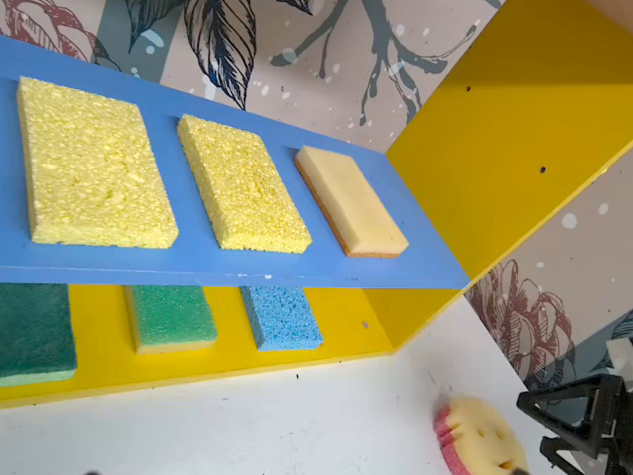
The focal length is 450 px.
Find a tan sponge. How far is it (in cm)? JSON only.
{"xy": [95, 185], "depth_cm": 25.9}
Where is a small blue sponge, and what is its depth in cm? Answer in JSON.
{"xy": [285, 328], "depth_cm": 46.2}
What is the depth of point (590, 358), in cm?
71.1
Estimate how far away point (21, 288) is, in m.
0.33
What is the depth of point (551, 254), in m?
0.76
